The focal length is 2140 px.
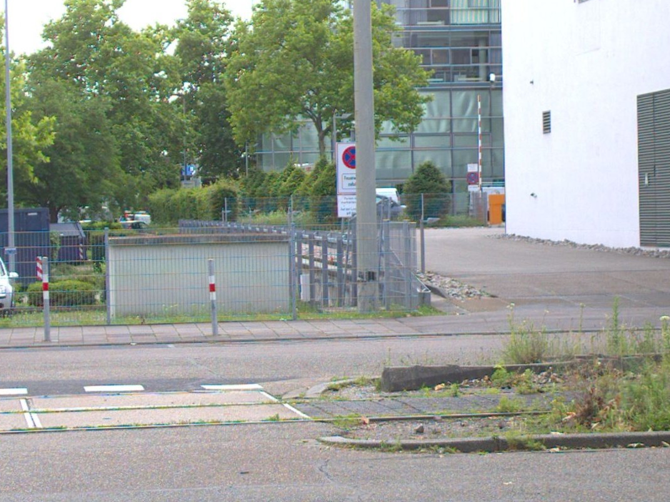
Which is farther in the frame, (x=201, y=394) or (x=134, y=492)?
(x=201, y=394)

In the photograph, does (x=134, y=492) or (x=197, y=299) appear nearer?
(x=134, y=492)

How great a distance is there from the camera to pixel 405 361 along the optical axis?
2206cm

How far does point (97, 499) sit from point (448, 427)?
4.62 metres

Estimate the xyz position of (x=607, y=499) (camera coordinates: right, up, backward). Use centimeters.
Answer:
(140, -127, -1101)

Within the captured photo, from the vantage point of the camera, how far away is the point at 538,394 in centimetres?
1713

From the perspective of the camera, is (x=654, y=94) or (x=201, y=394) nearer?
(x=201, y=394)

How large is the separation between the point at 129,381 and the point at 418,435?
519 centimetres

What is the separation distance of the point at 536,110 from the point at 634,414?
44955 millimetres

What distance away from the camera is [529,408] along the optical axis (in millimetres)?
15744

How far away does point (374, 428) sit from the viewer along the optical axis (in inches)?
603

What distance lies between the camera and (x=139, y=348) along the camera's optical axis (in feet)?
80.4

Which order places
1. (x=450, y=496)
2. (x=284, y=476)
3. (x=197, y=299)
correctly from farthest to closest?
(x=197, y=299) → (x=284, y=476) → (x=450, y=496)

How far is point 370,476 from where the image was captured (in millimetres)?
12084

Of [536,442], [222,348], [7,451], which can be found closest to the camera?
[536,442]

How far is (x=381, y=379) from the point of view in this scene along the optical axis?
18903 millimetres

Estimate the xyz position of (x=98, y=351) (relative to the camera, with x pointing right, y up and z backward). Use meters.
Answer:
(-2.68, -1.13, -24.20)

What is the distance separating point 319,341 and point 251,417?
373 inches

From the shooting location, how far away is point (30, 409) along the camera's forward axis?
17026 mm

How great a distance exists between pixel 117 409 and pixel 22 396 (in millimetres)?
1597

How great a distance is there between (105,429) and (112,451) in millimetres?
1349

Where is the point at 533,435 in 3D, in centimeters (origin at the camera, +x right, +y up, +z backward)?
(133, -123, -1437)

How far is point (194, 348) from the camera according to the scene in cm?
2438
